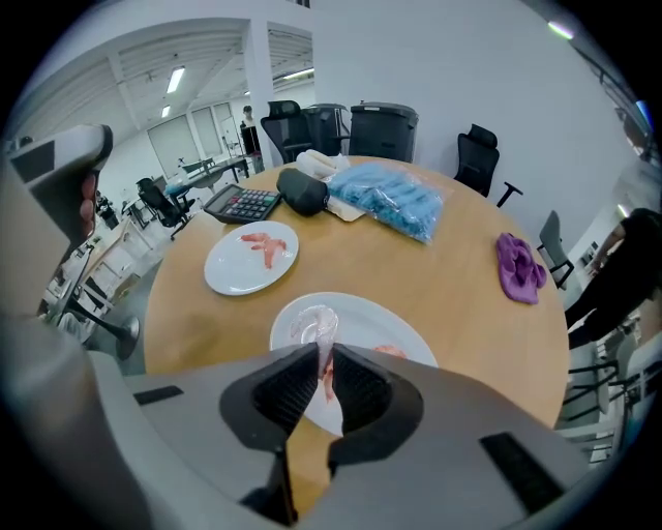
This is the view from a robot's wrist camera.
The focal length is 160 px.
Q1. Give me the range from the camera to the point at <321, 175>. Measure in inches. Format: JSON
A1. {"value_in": 15.3}

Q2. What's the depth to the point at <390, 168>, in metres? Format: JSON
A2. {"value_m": 0.348}

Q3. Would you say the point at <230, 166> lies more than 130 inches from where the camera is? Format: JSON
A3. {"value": false}

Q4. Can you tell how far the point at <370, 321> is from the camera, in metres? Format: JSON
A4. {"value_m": 0.158}

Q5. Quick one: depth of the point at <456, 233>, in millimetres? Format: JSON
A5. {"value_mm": 261}

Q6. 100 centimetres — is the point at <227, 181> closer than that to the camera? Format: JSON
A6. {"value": false}

